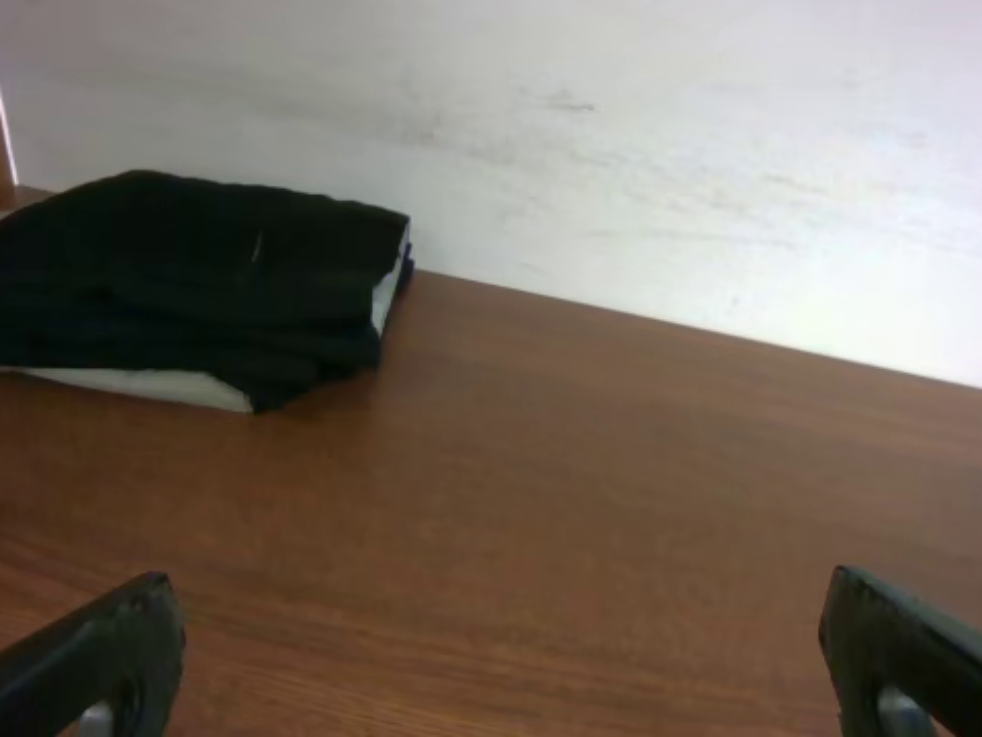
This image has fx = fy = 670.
camera range to the dark garment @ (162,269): 42.2 cm
the dark garment side-to-side offset from the gripper axis: 22.1 cm to the left
